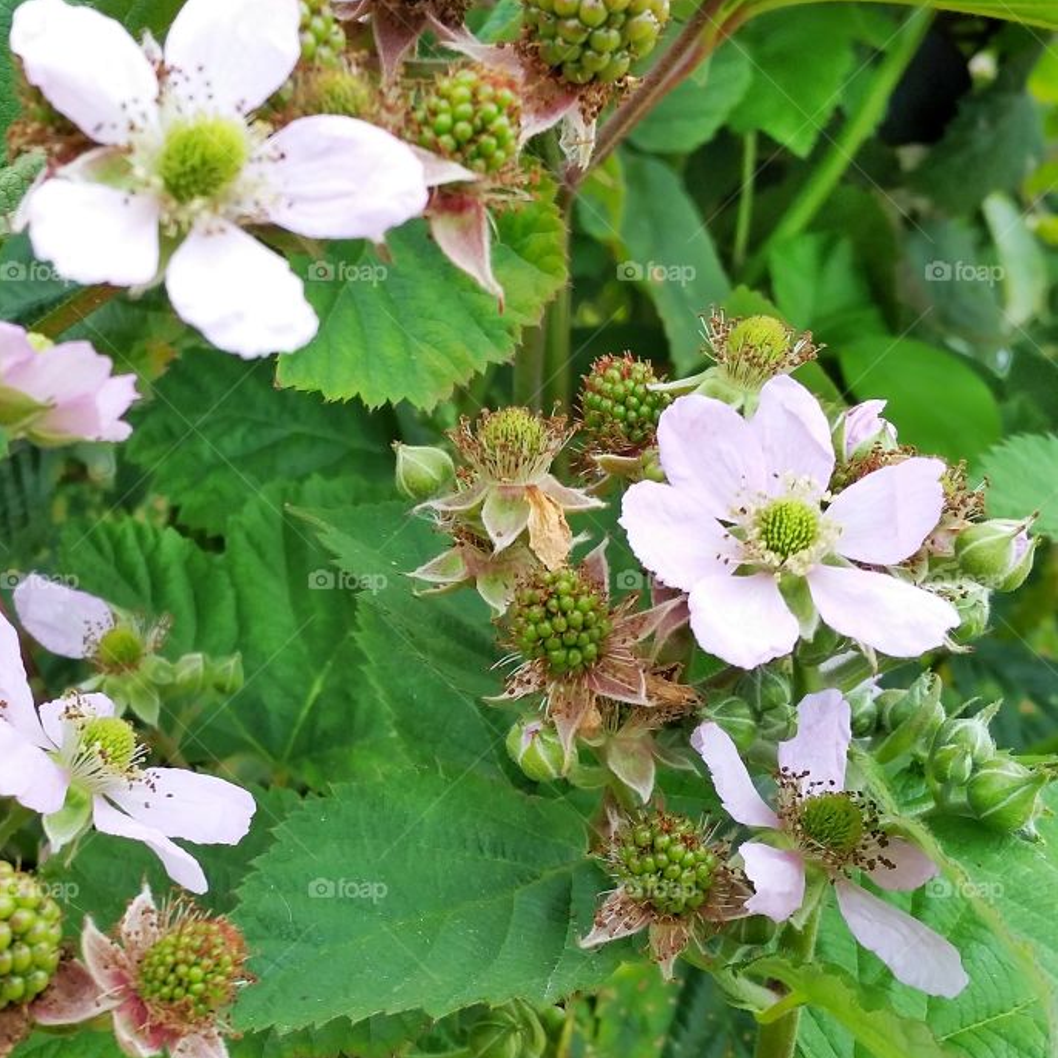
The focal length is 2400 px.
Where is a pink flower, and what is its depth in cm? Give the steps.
Location: (202, 156)
Opposite edges: (25, 2), (315, 313)
Apparent span = √((315 - 25)² + (313 - 2)²) = 425 px
True span ≈ 3.6 cm
Distance = focal length · true span / apparent span = 2400 · 3.6 / 425 = 20.3 cm
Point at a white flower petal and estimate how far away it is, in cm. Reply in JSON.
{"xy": [235, 36], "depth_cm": 20.2}
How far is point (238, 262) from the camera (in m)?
0.201
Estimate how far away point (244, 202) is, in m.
0.205
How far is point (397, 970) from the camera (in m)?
0.227
